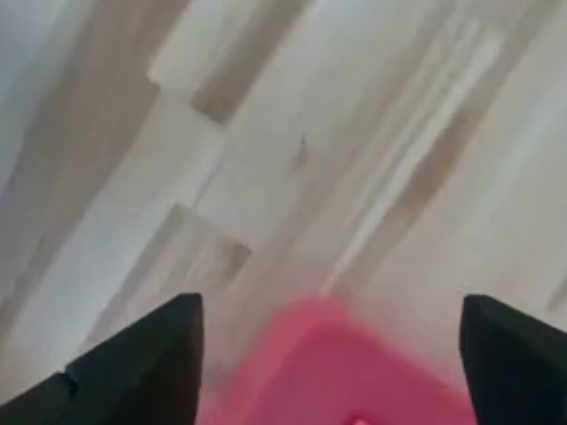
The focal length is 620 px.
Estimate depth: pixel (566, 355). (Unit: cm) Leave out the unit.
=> 8.1
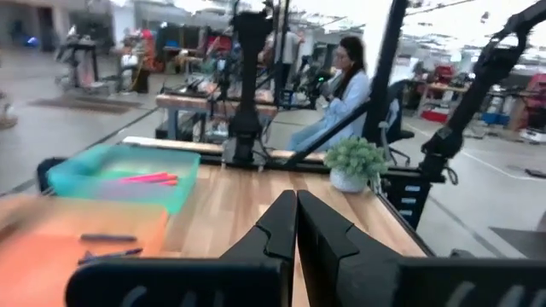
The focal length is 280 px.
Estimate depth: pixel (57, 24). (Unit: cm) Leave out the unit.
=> 451.8
